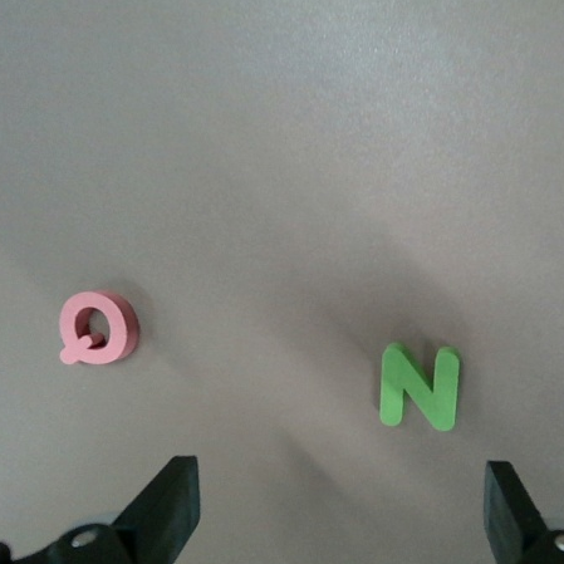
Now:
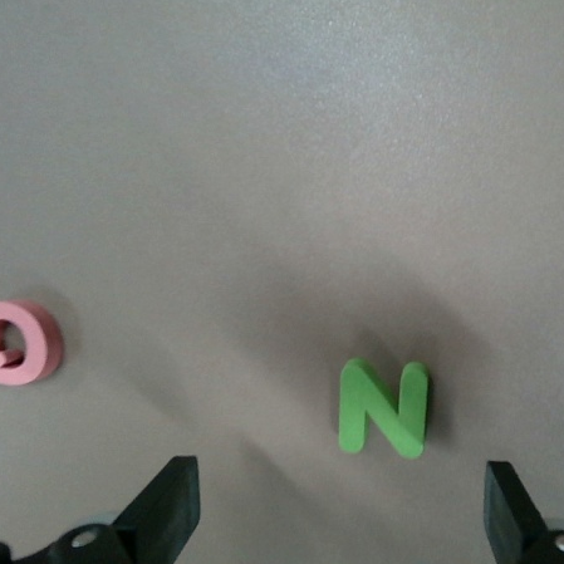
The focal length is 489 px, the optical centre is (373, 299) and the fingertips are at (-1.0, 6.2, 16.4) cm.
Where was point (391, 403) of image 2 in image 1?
[427, 382]
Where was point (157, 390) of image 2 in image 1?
[219, 371]
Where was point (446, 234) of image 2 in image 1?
[476, 233]
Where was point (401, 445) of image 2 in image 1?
[435, 419]
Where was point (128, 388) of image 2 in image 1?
[194, 369]
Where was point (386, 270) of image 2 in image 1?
[422, 265]
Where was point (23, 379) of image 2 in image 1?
[105, 360]
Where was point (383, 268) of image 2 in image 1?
[420, 263]
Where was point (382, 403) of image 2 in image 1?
[418, 382]
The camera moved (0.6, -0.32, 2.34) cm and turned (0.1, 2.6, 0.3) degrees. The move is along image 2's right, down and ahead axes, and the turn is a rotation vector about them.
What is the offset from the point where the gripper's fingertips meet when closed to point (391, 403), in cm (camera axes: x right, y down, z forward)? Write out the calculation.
In image 1: (427, 382)
Lens distortion: small
With the camera's turn undone = (427, 382) rotated by (-0.1, -2.6, -0.3) degrees = (405, 382)
Parallax in y = 382 − 403 = -21 px
Pixels from centre = 382 − 299 = 83 px
Depth = (focal length × move down − pixels from centre × move ahead) / parallax = (489 × (-0.32) − 83 × 2.34) / (-21) = (-156.48 − 194.22) / (-21) = -350.7 / (-21) = 16.7 cm
Right of the camera = (x − centre x) × depth / focal length = (391 − 373) × 16.7 / 489 = 0.6 cm
Down from the camera = (y − centre y) × depth / focal length = (403 − 299) × 16.7 / 489 = 3.6 cm
Offset = (right, down, depth) − fingertips = (0.6, 3.6, 16.7) − (-1.0, 6.2, 16.4) = (1.6, -2.6, 0.3) cm
Between the fingers? no
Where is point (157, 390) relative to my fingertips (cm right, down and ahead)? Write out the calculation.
In image 1: (219, 371)
Lens distortion: small
With the camera's turn undone = (219, 371) rotated by (-0.1, -2.6, -0.3) degrees = (195, 374)
Parallax in x = 195 − 157 = 38 px
Pixels from centre = 195 − 373 = -178 px
Depth = (focal length × move right − pixels from centre × move ahead) / parallax = (489 × 0.6 − (-178) × 2.34) / 38 = (293.4 − (-416.52)) / 38 = 709.92 / 38 = 18.7 cm
Right of the camera = (x − centre x) × depth / focal length = (157 − 373) × 18.7 / 489 = -8.3 cm
Down from the camera = (y − centre y) × depth / focal length = (390 − 299) × 18.7 / 489 = 3.5 cm
Offset = (right, down, depth) − fingertips = (-8.3, 3.5, 18.7) − (-1.0, 6.2, 16.4) = (-7.3, -2.7, 2.3) cm
Between the fingers? no
